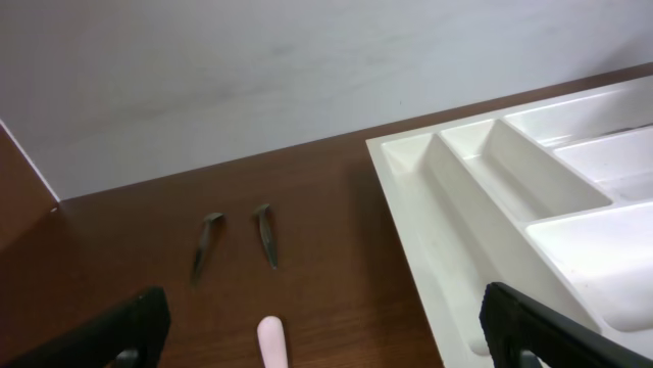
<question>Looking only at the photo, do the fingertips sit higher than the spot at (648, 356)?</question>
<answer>yes</answer>
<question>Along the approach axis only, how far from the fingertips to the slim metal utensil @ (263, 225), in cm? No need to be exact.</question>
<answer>roughly 29 centimetres</answer>
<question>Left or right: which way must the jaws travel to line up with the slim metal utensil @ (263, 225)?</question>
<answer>left</answer>
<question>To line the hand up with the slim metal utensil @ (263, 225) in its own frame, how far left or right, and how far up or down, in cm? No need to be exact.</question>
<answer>left 8 centimetres and down 16 centimetres</answer>
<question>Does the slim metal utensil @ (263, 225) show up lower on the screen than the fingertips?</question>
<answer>no</answer>
